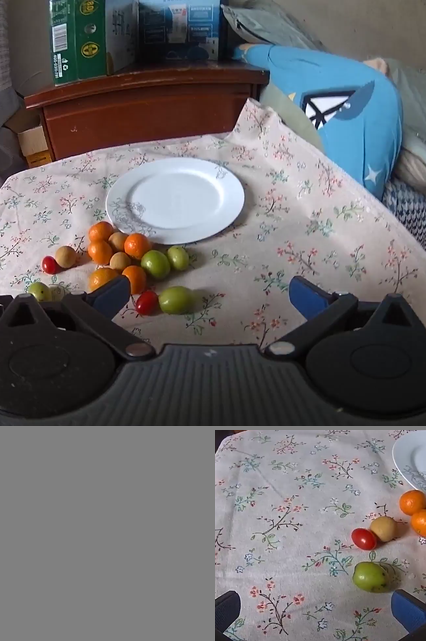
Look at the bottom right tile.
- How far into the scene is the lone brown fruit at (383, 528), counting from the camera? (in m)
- about 0.242 m
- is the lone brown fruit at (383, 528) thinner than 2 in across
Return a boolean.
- true
